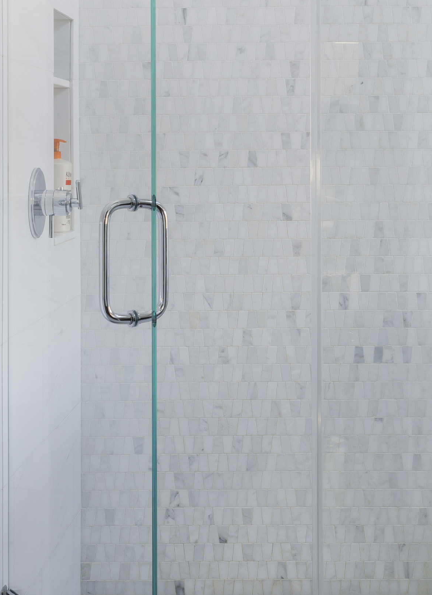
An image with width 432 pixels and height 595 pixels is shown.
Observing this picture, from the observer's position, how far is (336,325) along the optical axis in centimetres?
191

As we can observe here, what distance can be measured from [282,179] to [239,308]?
14.2 inches

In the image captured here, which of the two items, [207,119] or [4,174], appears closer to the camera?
[4,174]

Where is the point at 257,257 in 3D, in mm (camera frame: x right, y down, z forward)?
(110, -106, 2396)

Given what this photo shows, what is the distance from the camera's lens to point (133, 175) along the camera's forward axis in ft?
5.00

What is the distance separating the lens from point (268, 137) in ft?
7.71

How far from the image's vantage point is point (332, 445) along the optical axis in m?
1.92

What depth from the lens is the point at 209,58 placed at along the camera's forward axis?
7.66 ft

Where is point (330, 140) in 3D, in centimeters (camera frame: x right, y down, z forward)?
(24, -33, 187)

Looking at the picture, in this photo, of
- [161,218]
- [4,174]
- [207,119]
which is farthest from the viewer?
[207,119]

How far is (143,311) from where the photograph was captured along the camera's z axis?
1523 millimetres

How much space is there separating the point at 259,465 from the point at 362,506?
0.57m

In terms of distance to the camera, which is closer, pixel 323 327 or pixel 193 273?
pixel 323 327

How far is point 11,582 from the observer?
1.91 meters

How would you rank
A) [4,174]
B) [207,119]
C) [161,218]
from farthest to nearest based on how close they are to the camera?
[207,119] → [4,174] → [161,218]

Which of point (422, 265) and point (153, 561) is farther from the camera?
point (422, 265)

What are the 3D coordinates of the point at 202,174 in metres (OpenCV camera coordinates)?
(-0.04, -0.33, 2.38)

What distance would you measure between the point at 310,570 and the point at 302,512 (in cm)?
16

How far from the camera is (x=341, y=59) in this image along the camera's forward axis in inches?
72.6

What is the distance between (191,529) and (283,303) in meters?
0.64

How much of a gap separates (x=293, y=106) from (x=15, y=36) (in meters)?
0.82

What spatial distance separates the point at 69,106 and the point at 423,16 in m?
0.74

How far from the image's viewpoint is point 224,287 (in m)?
2.41
